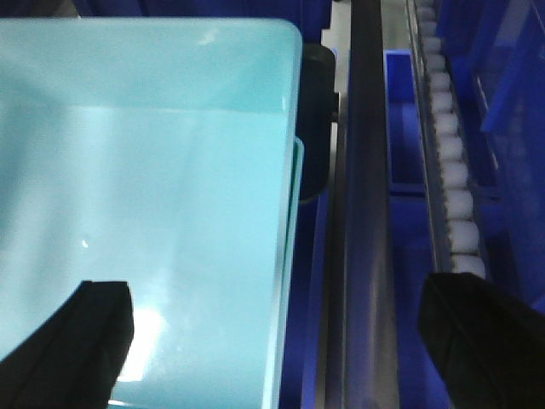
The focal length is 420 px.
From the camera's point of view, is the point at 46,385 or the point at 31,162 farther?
the point at 31,162

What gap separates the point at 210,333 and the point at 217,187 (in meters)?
0.101

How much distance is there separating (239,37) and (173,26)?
0.134 ft

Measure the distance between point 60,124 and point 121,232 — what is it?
0.357ft

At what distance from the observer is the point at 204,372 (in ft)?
0.885

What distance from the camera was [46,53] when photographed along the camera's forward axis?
0.958ft

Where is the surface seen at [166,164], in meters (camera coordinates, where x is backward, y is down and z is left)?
(-0.319, -0.021, 0.080)

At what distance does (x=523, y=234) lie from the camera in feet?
1.076

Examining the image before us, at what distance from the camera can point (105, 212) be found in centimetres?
31.2

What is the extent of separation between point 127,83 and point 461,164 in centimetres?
32.4

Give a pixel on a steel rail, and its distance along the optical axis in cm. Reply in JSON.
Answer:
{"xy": [366, 213], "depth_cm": 35.3}

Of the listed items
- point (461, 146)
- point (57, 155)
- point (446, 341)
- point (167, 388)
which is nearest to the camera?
point (446, 341)

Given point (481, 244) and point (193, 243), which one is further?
point (481, 244)

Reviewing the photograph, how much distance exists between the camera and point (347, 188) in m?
0.360

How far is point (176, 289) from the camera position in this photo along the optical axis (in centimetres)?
28.8

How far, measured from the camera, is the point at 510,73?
0.365 m

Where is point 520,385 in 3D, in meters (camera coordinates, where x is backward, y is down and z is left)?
(-0.074, 0.034, -0.043)

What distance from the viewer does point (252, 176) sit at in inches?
12.21
